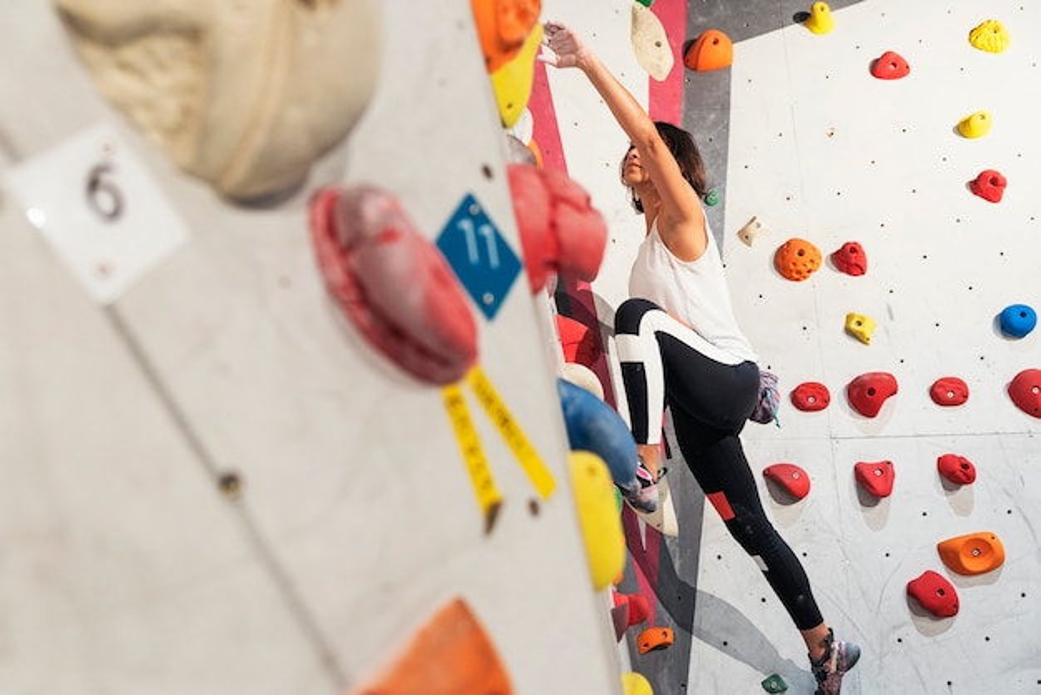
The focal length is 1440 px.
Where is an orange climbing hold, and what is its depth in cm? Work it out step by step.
Pixel: (971, 552)
Opposite edges: (940, 554), (1003, 552)
Size in pixels = √((1003 - 940)² + (554 - 552)²) = 63 px
Actual size ≈ 15.9 cm
Distance from the camera = focal length · actual size / size in pixels = 1440 · 15.9 / 63 = 363.4 cm
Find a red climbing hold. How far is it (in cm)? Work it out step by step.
Pixel: (393, 283)
Opposite edges: (323, 190), (461, 378)
Size in pixels = √((461 - 323)² + (378 - 190)²) = 233 px
Actual size ≈ 26.8 cm
Distance from the camera = focal length · actual size / size in pixels = 1440 · 26.8 / 233 = 165.6 cm
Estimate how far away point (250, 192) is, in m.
1.574
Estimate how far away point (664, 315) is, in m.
3.285
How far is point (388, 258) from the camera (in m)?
1.637
